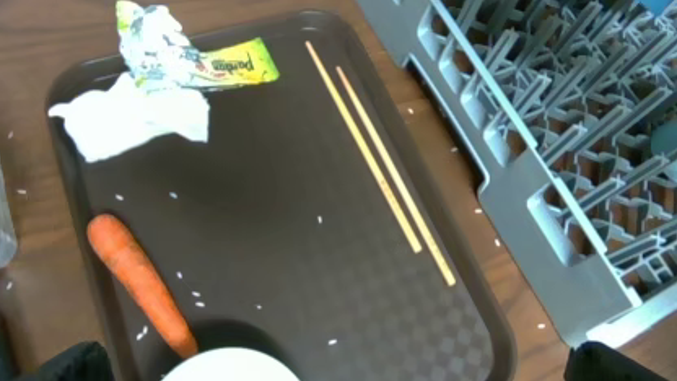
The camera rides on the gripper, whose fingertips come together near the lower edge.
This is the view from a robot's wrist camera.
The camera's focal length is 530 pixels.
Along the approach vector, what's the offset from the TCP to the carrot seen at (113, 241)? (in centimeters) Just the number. 27.4
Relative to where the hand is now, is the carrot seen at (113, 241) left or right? left
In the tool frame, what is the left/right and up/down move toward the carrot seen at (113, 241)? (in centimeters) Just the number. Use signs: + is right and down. (-17.6, 14.7)
